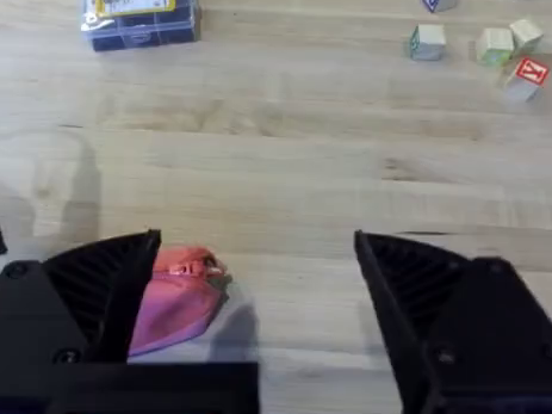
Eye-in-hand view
1. Report the point-to-point distance between the surface at <436, 28> and the blue-and-yellow box at <138, 18>. I need it in mm.
Best guess: 348 mm.
2. I want to know how far the blue-and-yellow box at <138, 18> is from the camera. I need it in mm.
Roughly 501 mm from the viewpoint.
3. Please determine how far apart the surface at <435, 209> and the surface at <302, 406> are. I need it in mm.
It comes to 239 mm.
